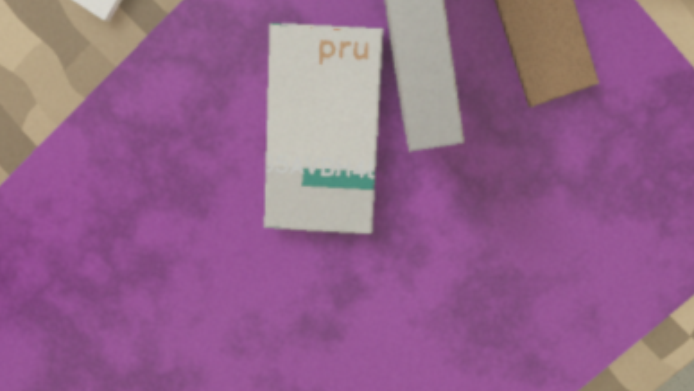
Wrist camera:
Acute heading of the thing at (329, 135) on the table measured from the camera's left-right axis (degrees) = 87°
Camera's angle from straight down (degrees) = 11°
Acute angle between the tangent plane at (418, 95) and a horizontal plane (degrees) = 0°
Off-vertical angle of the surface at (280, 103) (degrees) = 90°
